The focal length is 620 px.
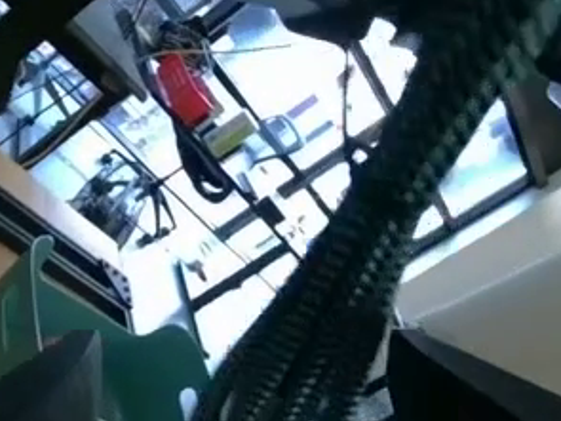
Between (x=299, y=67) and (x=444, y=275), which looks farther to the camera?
(x=444, y=275)

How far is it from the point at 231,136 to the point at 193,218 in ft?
4.906

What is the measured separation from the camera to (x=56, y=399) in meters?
0.075

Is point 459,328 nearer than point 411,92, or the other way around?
point 411,92

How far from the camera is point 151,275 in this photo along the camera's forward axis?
3435 millimetres

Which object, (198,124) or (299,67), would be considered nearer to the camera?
(198,124)

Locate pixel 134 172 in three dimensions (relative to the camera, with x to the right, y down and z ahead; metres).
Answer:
(-0.831, -0.214, 3.419)

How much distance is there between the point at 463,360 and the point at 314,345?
0.081 feet

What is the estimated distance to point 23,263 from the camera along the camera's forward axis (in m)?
0.492

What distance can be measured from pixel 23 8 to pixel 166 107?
6.357 feet

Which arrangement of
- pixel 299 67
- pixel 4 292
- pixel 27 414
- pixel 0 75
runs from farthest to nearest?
1. pixel 299 67
2. pixel 0 75
3. pixel 4 292
4. pixel 27 414

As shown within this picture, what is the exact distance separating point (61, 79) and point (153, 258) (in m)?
1.152

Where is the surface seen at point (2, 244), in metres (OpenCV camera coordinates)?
(-0.324, 0.039, 0.680)

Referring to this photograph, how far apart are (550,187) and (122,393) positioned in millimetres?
4578

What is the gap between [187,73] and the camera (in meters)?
2.481

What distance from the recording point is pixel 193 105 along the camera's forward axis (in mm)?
2478

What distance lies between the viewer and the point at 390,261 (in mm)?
105

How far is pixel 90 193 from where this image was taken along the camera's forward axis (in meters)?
2.873

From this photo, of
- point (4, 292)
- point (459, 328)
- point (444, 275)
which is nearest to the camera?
point (459, 328)

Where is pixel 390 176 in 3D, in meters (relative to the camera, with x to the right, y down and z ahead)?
(0.017, -0.005, 0.102)

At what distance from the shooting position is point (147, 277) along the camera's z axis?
338.6 cm

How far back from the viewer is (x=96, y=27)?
3.512 feet

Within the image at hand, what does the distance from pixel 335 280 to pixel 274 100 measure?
415.3cm
